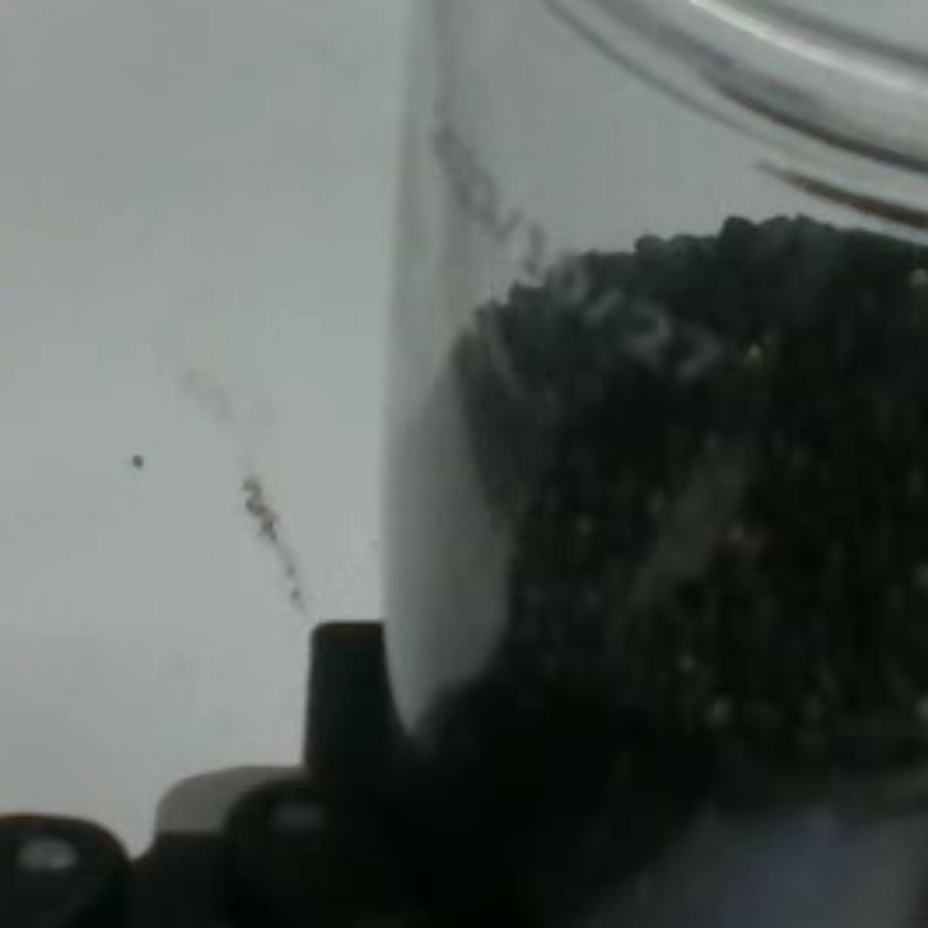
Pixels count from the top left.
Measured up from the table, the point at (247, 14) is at 0mm.
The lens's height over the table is 348mm.
